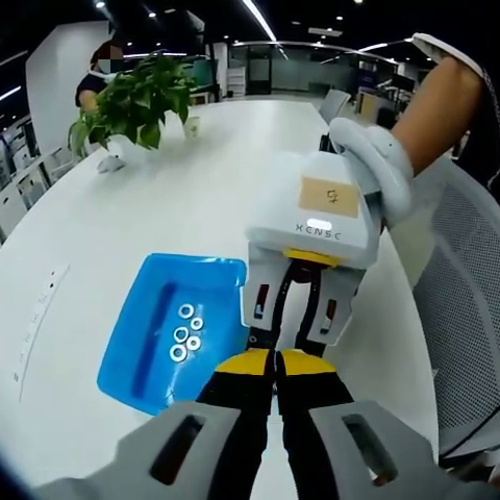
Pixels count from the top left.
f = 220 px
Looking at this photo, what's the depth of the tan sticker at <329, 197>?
0.087 m
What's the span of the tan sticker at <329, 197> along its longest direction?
0.025 m
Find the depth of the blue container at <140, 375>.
0.174 m
